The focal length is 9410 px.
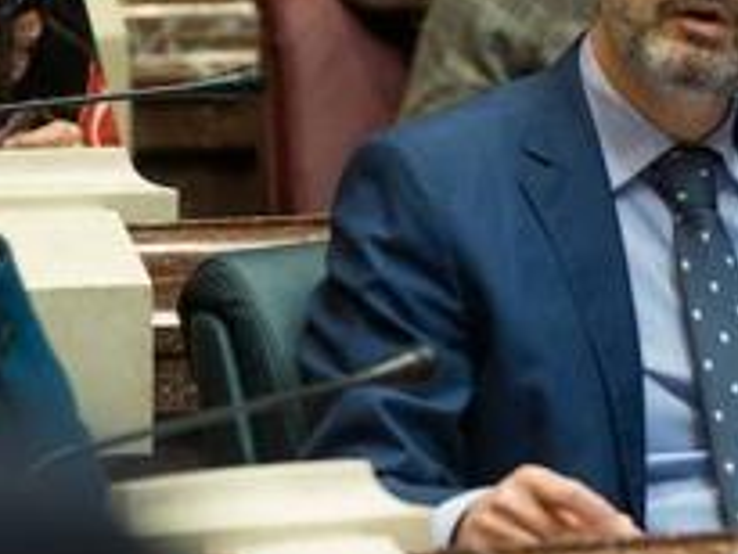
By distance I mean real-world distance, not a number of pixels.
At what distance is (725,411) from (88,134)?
41.7 inches

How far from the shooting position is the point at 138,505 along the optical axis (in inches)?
198

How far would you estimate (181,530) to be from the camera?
4902 mm

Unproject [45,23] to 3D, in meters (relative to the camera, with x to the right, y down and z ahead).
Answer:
(-0.28, -0.22, 7.99)

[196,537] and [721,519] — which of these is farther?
[721,519]

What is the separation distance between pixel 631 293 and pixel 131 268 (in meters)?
0.70

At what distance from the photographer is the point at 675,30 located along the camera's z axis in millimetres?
6976

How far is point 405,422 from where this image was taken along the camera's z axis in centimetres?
649

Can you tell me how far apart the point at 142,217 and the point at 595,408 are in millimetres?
560

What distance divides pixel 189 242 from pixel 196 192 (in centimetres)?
273

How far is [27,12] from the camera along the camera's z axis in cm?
794

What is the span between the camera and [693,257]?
6.83 meters

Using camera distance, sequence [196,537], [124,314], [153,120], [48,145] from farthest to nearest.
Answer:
[153,120] > [48,145] > [124,314] > [196,537]

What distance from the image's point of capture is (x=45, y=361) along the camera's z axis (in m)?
5.31

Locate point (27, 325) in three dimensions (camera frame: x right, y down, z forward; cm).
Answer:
(-19, 3, 527)

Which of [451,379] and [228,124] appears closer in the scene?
[451,379]

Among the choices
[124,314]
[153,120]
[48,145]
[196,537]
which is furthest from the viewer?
[153,120]

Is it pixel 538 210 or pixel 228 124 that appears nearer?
pixel 538 210

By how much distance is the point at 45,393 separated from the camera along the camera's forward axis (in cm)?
529

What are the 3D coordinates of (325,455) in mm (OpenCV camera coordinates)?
(-30, 123, 6471)

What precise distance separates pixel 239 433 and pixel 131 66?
2.79m

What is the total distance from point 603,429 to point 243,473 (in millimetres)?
1649

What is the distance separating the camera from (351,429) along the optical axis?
253 inches
